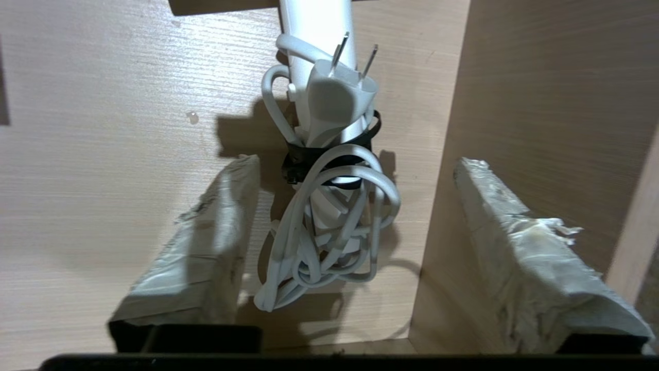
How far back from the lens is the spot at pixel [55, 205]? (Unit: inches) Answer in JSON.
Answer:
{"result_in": 7}
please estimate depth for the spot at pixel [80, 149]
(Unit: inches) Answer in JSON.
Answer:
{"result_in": 6}
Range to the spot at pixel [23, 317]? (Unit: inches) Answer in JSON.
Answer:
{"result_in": 7}
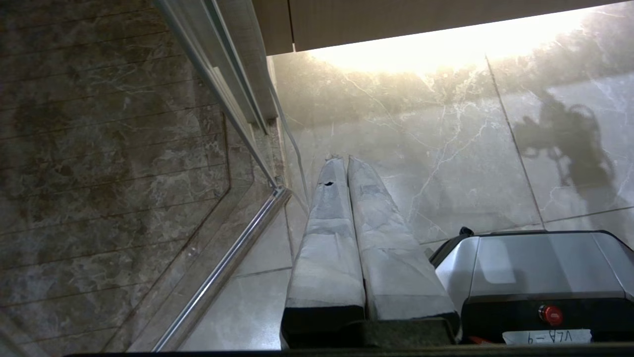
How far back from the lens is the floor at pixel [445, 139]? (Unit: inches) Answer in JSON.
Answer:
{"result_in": 31}
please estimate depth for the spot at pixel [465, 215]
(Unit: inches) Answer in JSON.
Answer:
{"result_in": 29}
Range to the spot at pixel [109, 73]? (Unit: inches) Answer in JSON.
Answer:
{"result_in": 31}
